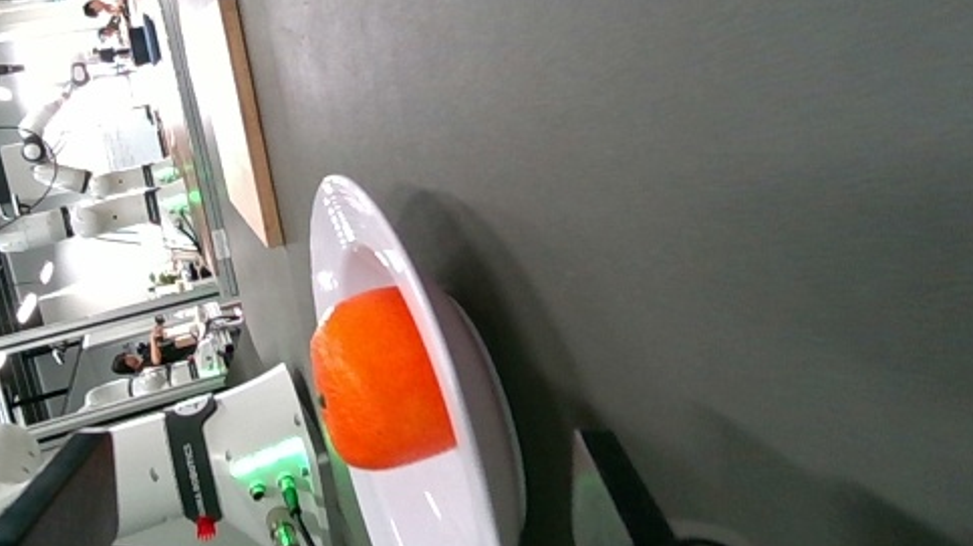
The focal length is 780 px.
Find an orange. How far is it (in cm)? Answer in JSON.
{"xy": [385, 418], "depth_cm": 27.5}
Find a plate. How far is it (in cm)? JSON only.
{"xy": [444, 514], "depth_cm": 34.2}
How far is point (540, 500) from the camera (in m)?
0.28
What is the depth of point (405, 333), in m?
0.28
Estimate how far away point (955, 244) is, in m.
0.11
